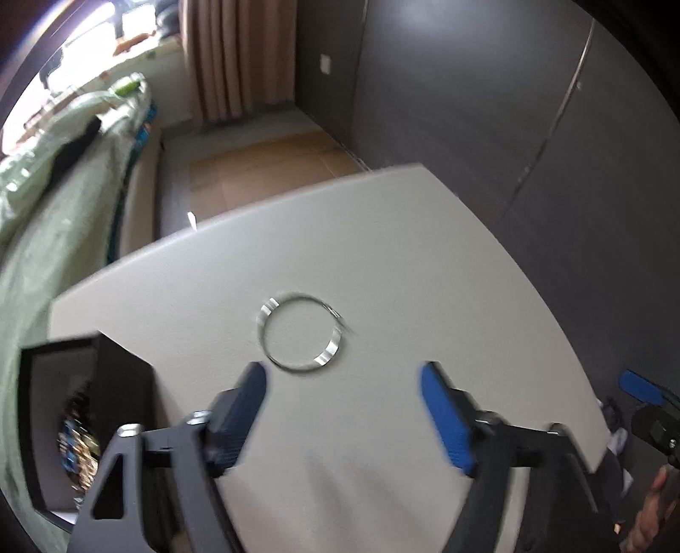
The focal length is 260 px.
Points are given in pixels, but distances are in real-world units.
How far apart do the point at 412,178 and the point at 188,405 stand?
26.9 cm

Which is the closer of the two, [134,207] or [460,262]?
[460,262]

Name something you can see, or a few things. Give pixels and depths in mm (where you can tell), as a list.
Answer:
- thin silver hoop (301, 332)
- white leather table (425, 264): 188 mm
- black jewelry box (77, 430)

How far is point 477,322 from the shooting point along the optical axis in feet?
0.548

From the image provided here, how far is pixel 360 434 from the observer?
0.129m

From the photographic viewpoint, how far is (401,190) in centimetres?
22.7

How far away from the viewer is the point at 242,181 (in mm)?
868

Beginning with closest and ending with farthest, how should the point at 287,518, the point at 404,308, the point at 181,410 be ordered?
the point at 287,518 < the point at 181,410 < the point at 404,308

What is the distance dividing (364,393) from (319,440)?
3.7 centimetres

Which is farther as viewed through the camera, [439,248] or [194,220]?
[194,220]

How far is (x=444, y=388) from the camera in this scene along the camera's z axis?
86mm

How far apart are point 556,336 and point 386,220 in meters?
0.178

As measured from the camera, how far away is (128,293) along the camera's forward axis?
155mm

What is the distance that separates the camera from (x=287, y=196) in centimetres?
21.4

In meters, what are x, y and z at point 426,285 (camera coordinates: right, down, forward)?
(0.060, -0.007, 0.179)

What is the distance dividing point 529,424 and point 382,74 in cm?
92.3

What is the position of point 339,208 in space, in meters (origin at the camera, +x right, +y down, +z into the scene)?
(-0.002, -0.073, 0.209)

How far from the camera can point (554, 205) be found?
366 mm
